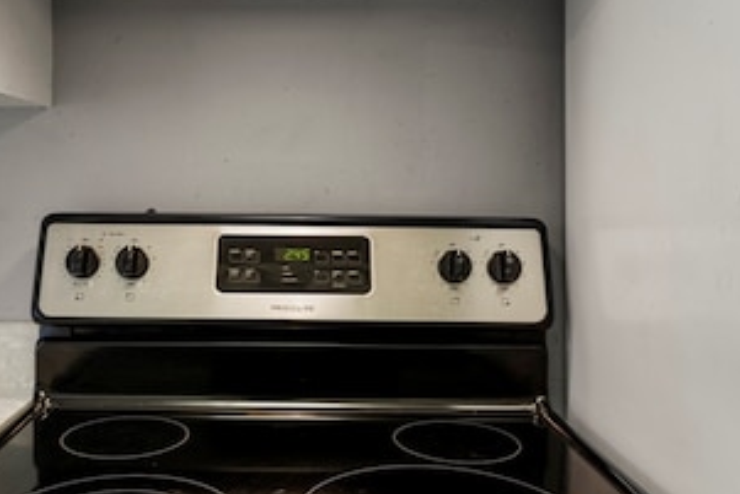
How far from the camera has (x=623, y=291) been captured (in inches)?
40.8

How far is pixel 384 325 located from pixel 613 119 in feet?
1.34

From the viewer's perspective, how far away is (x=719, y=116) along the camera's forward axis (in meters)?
0.76

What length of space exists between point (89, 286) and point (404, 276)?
447 mm

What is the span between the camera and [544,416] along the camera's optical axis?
3.98ft

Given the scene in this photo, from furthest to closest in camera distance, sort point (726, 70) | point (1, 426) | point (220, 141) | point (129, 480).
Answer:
1. point (220, 141)
2. point (1, 426)
3. point (129, 480)
4. point (726, 70)

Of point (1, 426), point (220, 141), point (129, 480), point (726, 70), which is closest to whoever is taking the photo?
point (726, 70)

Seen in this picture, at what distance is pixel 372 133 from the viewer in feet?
4.33

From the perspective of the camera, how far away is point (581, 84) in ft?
3.83

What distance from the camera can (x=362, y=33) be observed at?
131 cm

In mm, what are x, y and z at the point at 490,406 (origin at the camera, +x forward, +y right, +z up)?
(1227, 165, -221)

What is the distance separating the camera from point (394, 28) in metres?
1.31

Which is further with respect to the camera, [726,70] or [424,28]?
[424,28]

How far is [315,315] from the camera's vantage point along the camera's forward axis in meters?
1.19

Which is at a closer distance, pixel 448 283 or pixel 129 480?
pixel 129 480

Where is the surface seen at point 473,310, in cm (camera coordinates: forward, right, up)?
(122, 14, -9)

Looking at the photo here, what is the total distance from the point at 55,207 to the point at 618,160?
2.70 ft

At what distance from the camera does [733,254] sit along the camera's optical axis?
0.75 meters

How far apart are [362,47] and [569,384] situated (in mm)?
593

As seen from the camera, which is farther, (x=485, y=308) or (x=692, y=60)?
(x=485, y=308)

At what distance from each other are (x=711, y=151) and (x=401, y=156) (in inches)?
23.8

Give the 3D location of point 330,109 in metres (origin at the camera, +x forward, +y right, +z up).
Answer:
(1.31, -0.06, 0.21)

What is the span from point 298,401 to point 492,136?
50cm
